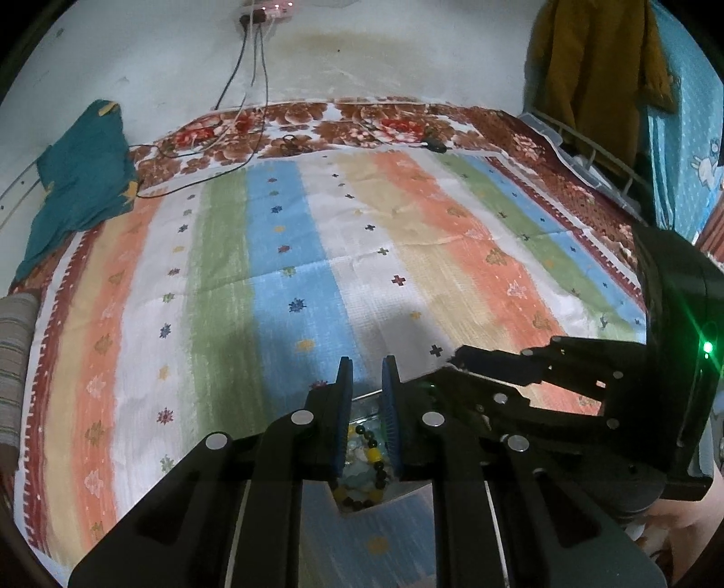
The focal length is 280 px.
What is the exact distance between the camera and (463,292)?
1.256 ft

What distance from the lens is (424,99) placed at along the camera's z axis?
2.872 ft

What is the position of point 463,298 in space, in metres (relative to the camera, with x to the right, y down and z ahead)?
(0.135, -0.001, 0.376)

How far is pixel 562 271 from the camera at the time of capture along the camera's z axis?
17.67 inches

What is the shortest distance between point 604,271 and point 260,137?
989 millimetres

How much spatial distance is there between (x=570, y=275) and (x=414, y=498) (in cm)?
48.7

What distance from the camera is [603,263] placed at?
491mm

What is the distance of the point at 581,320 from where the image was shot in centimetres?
36.8

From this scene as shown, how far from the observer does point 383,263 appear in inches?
15.82

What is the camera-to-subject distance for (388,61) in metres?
0.722

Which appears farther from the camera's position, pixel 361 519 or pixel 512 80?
pixel 512 80

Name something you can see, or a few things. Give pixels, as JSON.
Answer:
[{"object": "beaded bracelet", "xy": [371, 454]}]

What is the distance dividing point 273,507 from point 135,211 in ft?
2.353

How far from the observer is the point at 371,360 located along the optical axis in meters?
0.311

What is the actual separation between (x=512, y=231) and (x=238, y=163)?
26.46 inches

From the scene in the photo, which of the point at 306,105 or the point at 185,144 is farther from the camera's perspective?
the point at 306,105

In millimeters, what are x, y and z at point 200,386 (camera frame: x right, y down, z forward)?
(-186, 97, 259)

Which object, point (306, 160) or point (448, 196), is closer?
point (448, 196)
